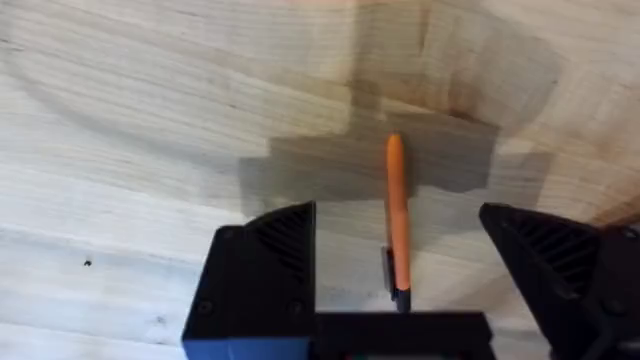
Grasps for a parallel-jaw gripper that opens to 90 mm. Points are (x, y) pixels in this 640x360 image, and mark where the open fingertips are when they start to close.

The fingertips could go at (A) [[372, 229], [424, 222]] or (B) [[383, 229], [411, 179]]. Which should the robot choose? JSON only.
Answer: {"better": "A", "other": "slips"}

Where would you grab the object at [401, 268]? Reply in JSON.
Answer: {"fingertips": [[361, 239], [437, 224]]}

